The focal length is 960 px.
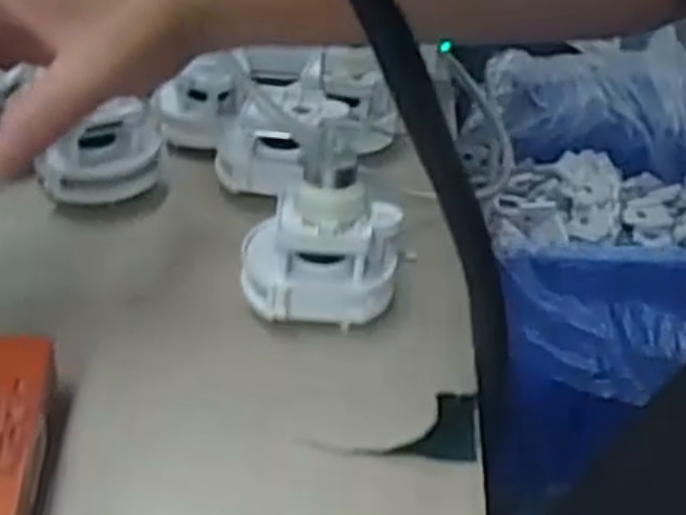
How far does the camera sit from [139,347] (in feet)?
1.365

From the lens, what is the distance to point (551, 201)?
3.717 feet

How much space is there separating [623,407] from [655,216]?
1.099ft

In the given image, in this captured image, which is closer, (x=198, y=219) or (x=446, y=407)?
(x=446, y=407)

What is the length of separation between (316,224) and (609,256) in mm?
471

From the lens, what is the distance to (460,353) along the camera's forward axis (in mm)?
439

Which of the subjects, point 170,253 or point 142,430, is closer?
point 142,430

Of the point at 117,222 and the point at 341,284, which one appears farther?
the point at 117,222

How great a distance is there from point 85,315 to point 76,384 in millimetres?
43

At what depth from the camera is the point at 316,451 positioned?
375 millimetres

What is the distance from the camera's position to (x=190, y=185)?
0.528 m

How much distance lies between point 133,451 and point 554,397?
0.572 metres

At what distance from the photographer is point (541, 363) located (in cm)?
83.8

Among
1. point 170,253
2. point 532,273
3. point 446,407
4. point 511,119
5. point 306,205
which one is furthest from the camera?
point 511,119

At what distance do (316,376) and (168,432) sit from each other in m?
0.069

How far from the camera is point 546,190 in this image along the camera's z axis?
1141 millimetres

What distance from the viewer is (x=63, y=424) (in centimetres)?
37.8

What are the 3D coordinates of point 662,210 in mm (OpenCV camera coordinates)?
(382, -56, 1163)

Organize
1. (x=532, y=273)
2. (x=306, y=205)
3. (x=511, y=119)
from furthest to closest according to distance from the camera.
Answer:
(x=511, y=119) > (x=532, y=273) > (x=306, y=205)

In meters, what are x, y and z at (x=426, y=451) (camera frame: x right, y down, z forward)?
(0.032, 0.075, 0.376)

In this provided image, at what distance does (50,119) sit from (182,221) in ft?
0.514

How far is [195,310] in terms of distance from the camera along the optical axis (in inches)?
17.38

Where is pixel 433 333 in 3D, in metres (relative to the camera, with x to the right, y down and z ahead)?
(0.042, 0.035, 0.449)
